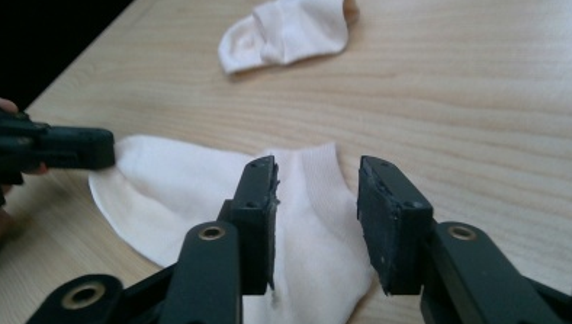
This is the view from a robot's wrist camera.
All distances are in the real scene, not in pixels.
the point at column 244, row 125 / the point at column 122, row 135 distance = 0.13m
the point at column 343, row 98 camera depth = 0.18m
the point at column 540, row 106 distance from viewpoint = 0.13m
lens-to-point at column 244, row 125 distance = 0.21m
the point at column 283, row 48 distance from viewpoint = 0.22m
